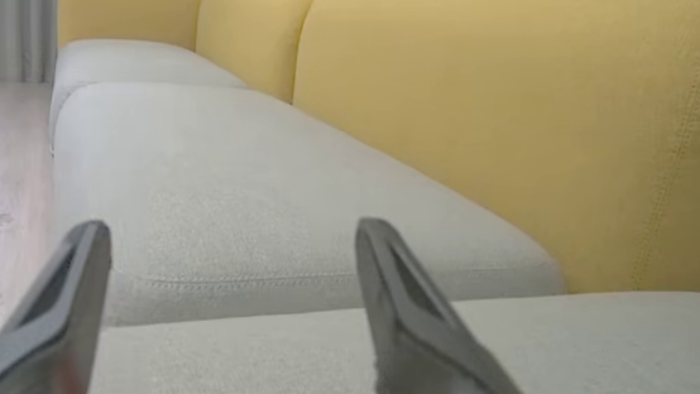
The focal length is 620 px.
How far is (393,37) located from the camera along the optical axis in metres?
1.242

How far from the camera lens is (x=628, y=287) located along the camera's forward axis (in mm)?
797

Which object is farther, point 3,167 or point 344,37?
point 3,167

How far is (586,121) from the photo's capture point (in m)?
0.829

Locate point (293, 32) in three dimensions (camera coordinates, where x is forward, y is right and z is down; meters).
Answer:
(1.691, -0.156, -0.452)

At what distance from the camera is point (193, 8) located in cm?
261.1

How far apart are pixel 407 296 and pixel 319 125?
46.14 inches

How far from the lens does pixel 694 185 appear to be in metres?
0.757

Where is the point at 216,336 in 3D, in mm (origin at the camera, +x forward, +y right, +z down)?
(413, -90, 95)

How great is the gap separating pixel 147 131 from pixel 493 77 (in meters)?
0.541

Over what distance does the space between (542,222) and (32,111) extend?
235.6 centimetres

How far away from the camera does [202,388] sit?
1.115 ft

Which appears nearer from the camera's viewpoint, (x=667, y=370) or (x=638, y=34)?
(x=667, y=370)

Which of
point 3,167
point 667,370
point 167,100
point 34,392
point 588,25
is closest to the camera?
point 34,392

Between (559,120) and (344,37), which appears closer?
(559,120)

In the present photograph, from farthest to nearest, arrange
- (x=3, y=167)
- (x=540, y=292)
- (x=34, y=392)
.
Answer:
(x=3, y=167) > (x=540, y=292) > (x=34, y=392)

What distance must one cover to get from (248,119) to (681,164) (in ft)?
2.308

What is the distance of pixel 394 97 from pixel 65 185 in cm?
63.6

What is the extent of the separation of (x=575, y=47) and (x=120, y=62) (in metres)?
1.383

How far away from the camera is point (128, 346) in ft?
1.240

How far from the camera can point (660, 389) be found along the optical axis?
429 mm

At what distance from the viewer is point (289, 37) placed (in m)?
1.697

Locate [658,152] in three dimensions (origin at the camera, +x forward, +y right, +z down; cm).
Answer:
(75.8, 33.7, -5.0)
